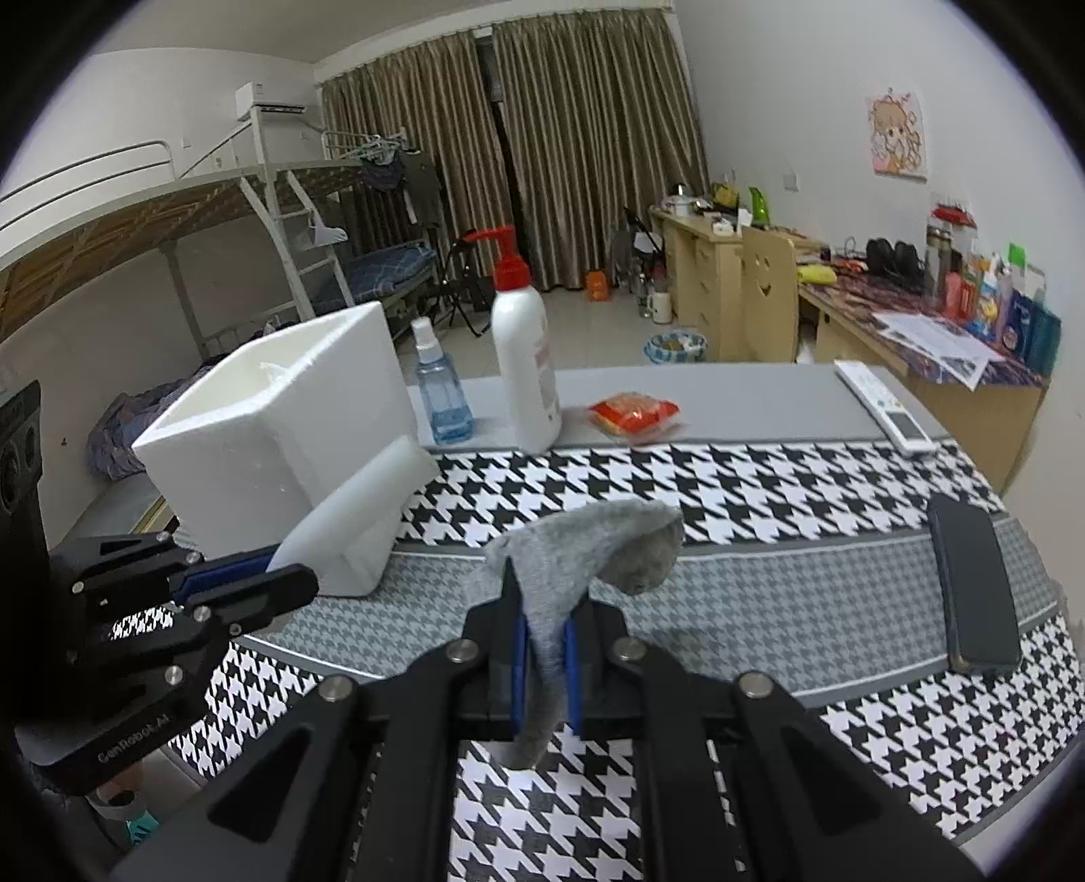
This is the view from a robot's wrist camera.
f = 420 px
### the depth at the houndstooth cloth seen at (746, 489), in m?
0.304 metres

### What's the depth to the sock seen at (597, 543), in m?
0.106 metres

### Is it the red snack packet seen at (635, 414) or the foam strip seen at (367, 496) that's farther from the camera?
the red snack packet

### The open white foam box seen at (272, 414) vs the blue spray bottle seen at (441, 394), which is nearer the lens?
the open white foam box

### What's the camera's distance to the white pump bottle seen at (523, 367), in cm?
32.7 centimetres

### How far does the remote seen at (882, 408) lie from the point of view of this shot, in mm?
328 millimetres

